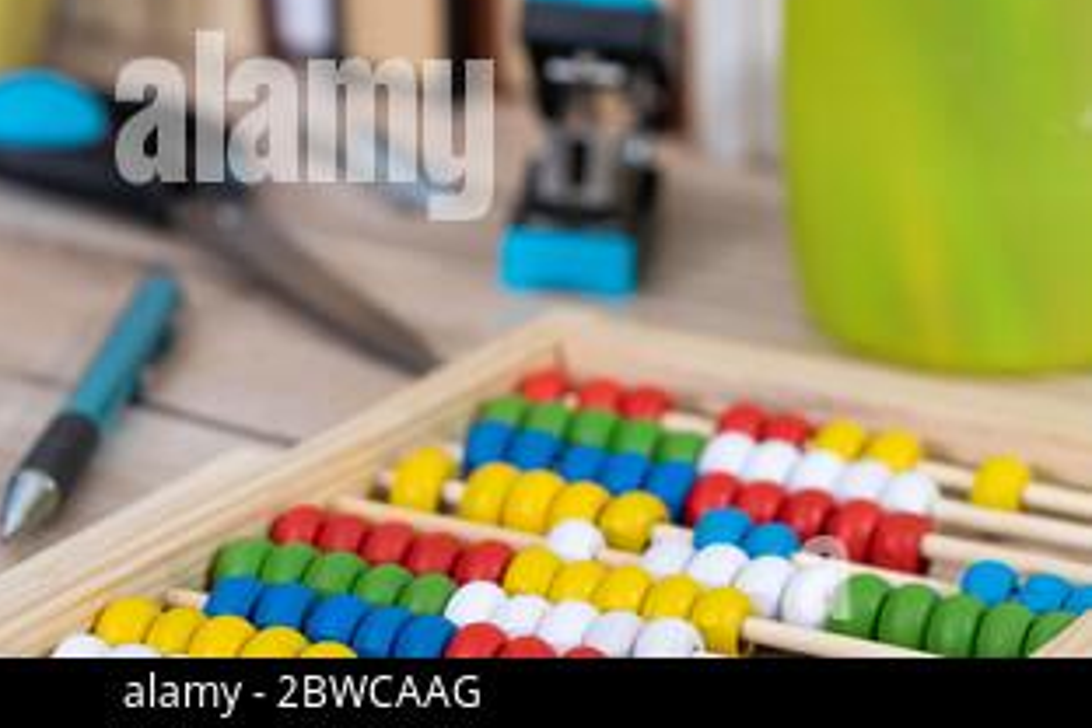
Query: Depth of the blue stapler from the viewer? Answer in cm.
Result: 96.7 cm.
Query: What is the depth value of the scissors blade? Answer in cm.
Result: 94.6 cm.
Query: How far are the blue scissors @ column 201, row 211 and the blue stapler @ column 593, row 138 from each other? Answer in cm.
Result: 7.8 cm.
